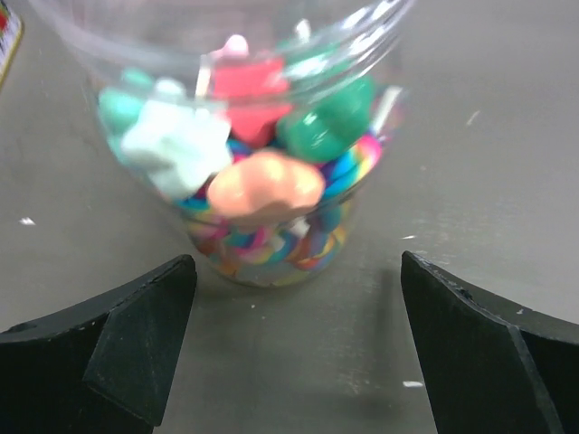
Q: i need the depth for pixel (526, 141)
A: I'd estimate 18.1 centimeters.
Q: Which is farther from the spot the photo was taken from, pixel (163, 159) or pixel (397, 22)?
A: Pixel (397, 22) lies farther out.
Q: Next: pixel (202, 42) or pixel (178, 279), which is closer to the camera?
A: Looks like pixel (178, 279).
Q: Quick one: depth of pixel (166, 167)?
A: Depth: 7.4 centimeters.
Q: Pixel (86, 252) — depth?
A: Approximately 16.0 centimeters.
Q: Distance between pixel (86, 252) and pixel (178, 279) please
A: About 6.1 centimeters, straight-line.
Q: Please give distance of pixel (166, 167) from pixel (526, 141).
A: It comes to 18.4 centimeters.
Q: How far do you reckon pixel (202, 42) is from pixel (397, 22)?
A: About 11.8 centimeters.
